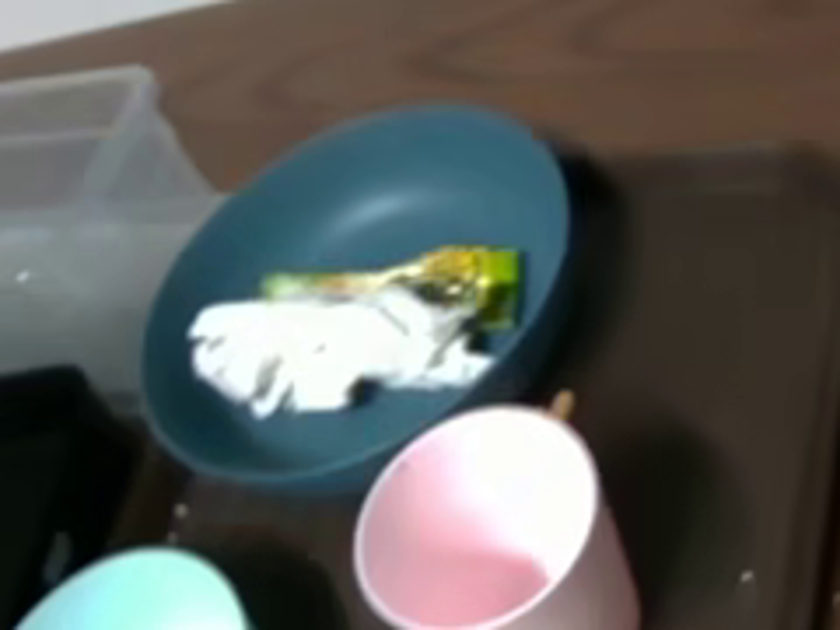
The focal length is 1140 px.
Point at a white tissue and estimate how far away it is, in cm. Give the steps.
Pixel: (288, 351)
Endpoints: (192, 365), (468, 339)
Size in pixels = sqrt((468 - 192)^2 + (365 - 339)^2) = 277 px
Real size ≈ 12.3 cm
Depth = focal length * real size / size in pixels = 1140 * 12.3 / 277 = 50.6 cm
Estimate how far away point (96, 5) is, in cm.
79.4
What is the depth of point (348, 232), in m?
0.546
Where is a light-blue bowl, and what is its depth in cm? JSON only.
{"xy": [148, 596], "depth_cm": 43.7}
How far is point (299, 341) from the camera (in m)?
0.481
